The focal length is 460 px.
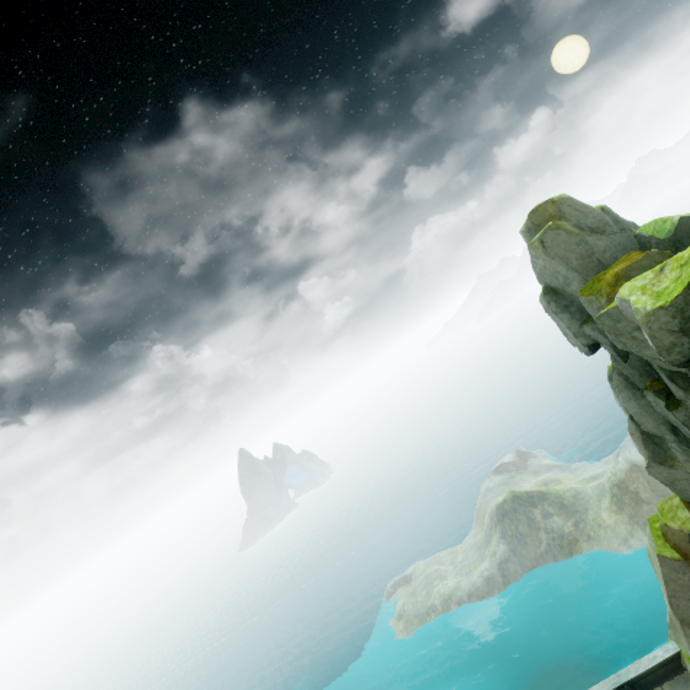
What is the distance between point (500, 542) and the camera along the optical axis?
59883mm

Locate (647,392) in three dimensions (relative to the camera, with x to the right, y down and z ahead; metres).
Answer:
(11.08, 1.67, 17.54)

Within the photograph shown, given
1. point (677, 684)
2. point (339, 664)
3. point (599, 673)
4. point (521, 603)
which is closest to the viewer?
point (677, 684)

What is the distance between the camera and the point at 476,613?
2253 inches

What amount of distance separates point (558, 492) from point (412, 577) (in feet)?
86.4

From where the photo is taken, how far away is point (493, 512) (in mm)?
63850

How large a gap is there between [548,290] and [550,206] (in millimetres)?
3419

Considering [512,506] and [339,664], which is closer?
[512,506]

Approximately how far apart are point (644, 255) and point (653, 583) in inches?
1704

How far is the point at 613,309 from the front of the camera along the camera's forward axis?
14.1 metres

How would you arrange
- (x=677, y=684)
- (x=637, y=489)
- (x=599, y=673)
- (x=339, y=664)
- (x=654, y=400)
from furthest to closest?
(x=339, y=664) → (x=637, y=489) → (x=599, y=673) → (x=677, y=684) → (x=654, y=400)

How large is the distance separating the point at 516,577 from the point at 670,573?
40706 mm

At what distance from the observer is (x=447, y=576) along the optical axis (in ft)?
214

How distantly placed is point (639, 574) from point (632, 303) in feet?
151

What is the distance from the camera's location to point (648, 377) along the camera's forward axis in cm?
1807

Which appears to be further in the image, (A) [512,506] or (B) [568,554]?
(A) [512,506]

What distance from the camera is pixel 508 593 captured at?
2200 inches

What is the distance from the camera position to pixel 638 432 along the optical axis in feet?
65.5

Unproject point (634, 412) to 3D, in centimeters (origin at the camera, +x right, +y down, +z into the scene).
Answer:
(1162, 264, 1925)

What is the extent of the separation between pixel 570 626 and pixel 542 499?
1399 cm

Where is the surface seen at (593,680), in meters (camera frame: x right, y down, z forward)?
(22.59, 30.41, 44.67)

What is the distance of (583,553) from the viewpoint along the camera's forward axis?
53.1 m
